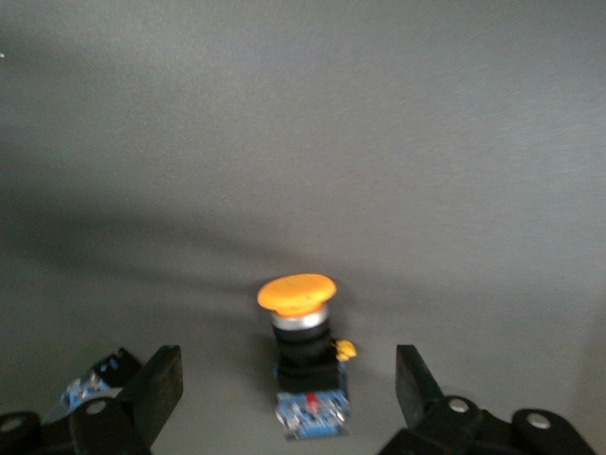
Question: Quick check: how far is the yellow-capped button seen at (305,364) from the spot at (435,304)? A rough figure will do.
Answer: 3in

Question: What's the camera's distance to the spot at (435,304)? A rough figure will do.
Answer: 8in

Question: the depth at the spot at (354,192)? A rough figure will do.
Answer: 8in

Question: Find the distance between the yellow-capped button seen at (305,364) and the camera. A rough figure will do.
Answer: 7in

